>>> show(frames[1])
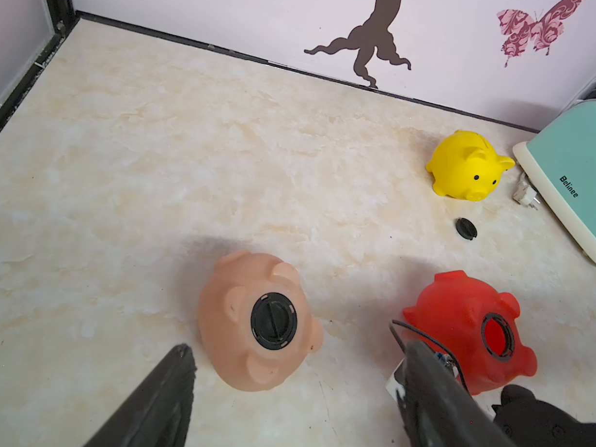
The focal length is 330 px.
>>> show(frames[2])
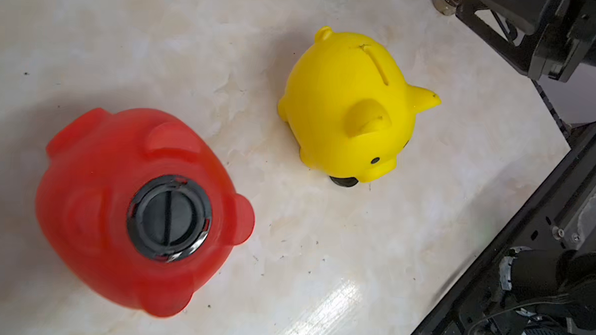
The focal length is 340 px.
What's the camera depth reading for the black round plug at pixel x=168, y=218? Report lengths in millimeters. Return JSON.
{"result_mm": 185}

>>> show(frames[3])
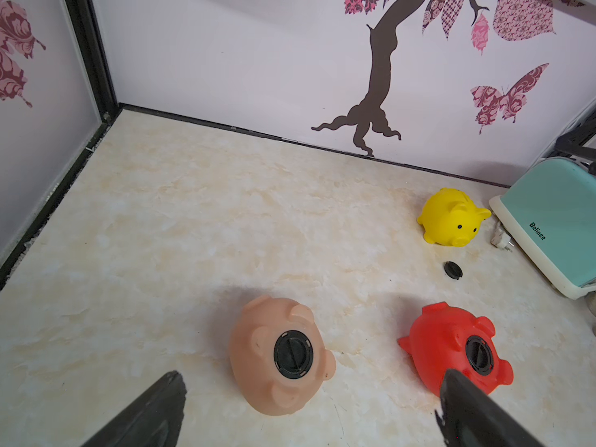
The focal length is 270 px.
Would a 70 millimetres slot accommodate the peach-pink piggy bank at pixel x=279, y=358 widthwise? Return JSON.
{"result": false}

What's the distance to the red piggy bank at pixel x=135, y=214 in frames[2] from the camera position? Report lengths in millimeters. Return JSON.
{"result_mm": 174}

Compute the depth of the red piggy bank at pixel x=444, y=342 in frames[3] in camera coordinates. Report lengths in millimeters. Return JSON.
{"result_mm": 346}

